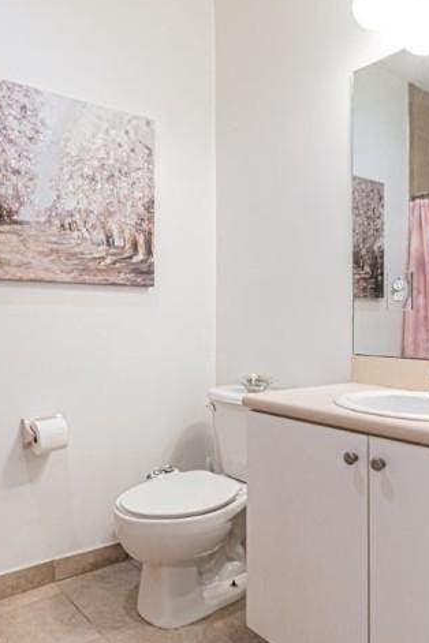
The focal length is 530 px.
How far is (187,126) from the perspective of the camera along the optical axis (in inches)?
92.6

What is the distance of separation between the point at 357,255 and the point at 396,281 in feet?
0.57

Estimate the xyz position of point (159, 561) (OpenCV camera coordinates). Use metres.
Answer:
(-0.18, 0.74, 1.68)

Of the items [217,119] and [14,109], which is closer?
[14,109]

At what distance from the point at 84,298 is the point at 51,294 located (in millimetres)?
135

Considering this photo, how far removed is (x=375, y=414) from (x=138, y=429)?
4.01 ft

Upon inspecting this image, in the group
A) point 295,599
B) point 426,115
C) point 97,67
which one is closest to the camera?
point 295,599

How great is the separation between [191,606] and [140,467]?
1.99 ft

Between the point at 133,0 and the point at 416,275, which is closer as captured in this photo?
the point at 416,275

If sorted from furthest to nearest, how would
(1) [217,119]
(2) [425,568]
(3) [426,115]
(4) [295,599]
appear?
1. (1) [217,119]
2. (3) [426,115]
3. (4) [295,599]
4. (2) [425,568]

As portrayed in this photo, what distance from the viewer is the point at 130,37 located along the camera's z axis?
2.15m

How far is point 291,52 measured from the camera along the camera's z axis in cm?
206

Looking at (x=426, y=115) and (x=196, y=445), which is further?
(x=196, y=445)

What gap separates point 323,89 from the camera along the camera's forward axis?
6.38 ft

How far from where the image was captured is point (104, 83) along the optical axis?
208cm

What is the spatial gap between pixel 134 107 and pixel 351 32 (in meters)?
0.89

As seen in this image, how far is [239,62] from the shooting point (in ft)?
7.54

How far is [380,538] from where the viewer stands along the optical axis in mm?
1187

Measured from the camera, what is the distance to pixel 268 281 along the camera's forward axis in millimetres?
2187

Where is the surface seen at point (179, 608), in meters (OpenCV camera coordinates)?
(-0.12, 0.92, 1.74)

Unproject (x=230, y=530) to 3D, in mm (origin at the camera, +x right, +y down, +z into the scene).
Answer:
(48, 691, 1804)

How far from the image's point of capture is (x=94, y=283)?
2.05m

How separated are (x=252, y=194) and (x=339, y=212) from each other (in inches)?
18.6
